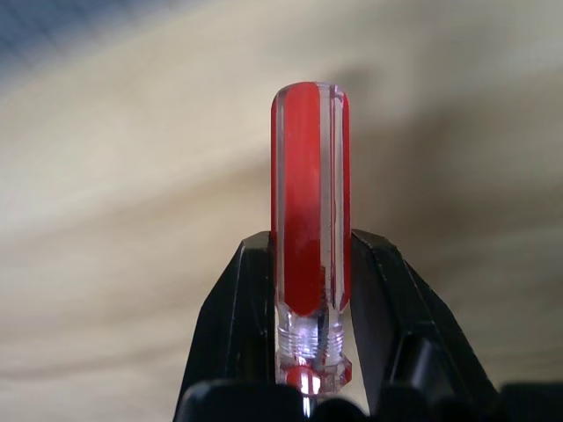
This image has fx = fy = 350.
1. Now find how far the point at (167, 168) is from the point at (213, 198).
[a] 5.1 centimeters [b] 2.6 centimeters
[b]
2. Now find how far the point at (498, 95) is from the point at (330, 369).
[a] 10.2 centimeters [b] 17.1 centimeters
[a]
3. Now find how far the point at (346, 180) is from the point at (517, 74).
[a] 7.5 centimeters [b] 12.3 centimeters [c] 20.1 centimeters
[a]
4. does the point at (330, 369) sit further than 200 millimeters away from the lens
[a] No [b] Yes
[a]
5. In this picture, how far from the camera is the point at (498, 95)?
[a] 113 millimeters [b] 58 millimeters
[a]
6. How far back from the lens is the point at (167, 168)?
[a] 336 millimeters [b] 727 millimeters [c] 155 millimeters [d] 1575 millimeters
[c]
